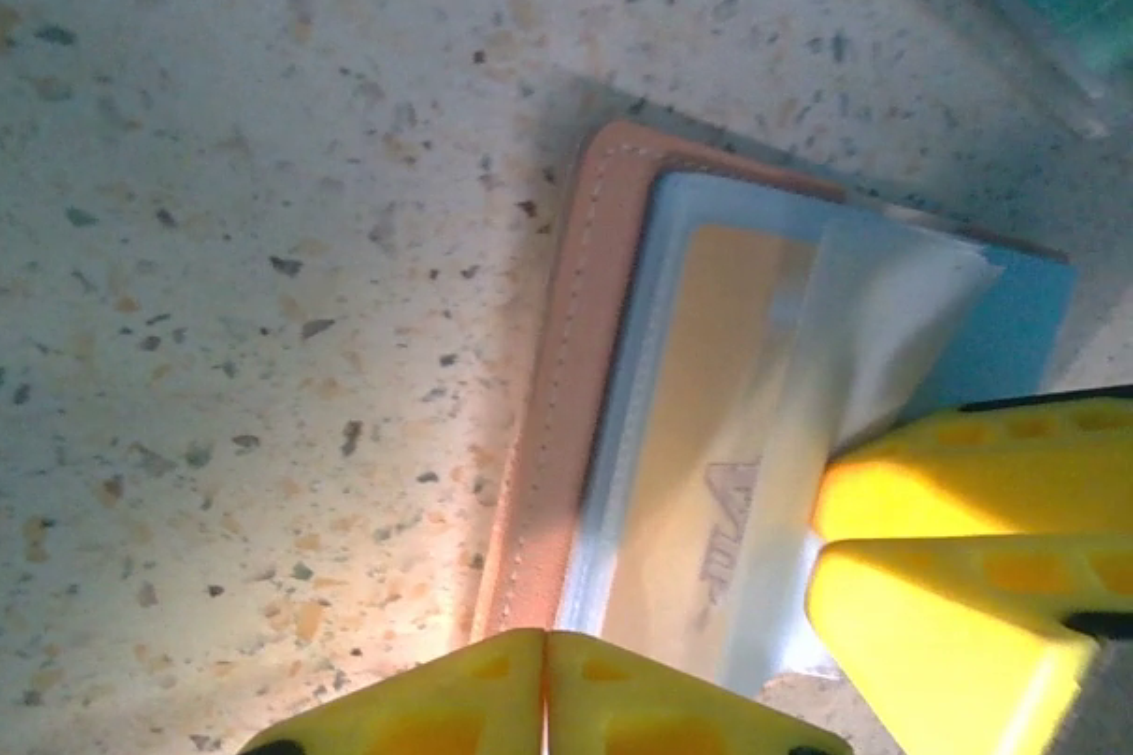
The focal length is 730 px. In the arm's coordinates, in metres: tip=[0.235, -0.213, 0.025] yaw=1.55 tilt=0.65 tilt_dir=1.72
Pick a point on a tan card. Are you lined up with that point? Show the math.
Tan card: at (731, 348)
Where the gripper would land if lowered straight down: (476, 605)
Gap right in the picture ≈ 0.045 m
Gap up in the picture ≈ 0.032 m
Picture right, in the arm's axes = (cos(yaw), sin(yaw)) = (cos(1.55), sin(1.55)) = (0.021, 1.000)
Picture up, in the arm's axes = (-sin(yaw), cos(yaw)) = (-1.000, 0.021)
Move = gap right × picture right + gap up × picture up = 0.045 × (0.021, 1.000) + 0.032 × (-1.000, 0.021) = (-0.031, 0.046) m
Goal = tip + move = (0.235, -0.213) + (-0.031, 0.046) = (0.204, -0.167) m
Distance to move = √((-0.031)² + 0.046²) = 0.055 m
Lined up (within 0.02 m)? 0.055 ≥ 0.02, so no
